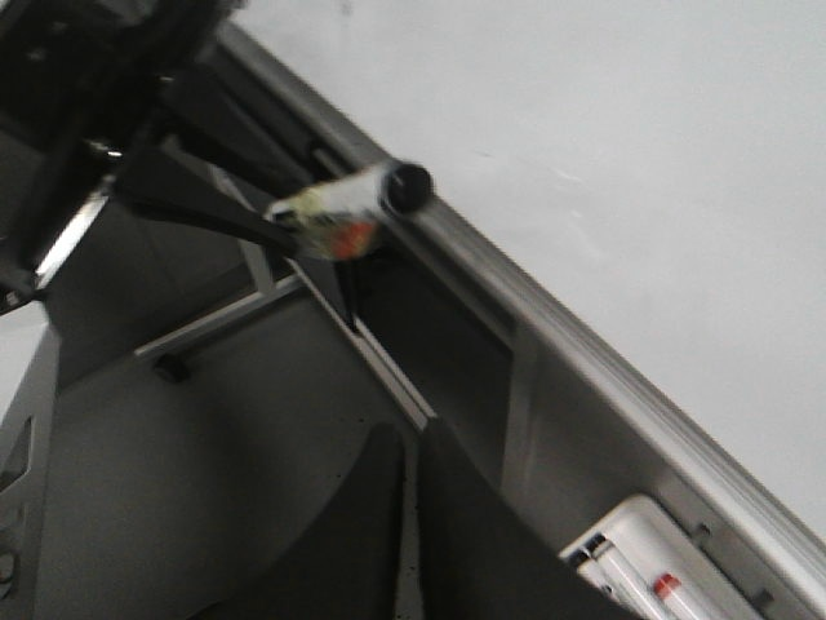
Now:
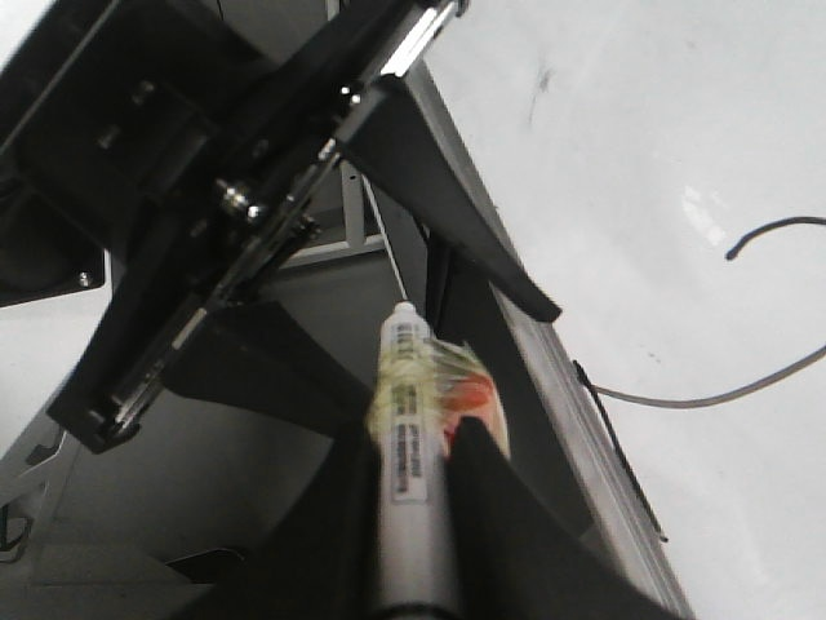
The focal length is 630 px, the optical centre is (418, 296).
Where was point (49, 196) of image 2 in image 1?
moved
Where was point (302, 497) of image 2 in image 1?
on the gripper
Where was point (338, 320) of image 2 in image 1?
[274, 367]
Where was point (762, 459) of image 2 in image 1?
[575, 175]
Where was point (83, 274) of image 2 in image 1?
[11, 293]
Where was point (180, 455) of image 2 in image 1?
[151, 542]
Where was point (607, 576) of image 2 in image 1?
on the gripper
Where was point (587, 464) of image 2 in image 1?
[468, 247]
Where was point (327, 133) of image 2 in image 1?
moved
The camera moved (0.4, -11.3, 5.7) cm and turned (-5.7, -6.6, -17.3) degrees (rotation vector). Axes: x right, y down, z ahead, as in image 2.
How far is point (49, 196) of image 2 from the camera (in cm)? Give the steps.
Match in image 1: it moved, so can't triangulate
Depth by eye ≈ 17.1 cm
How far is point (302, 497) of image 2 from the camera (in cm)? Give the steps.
Match in image 1: it moves with the camera, so can't triangulate
Depth by eye ≈ 8.6 cm
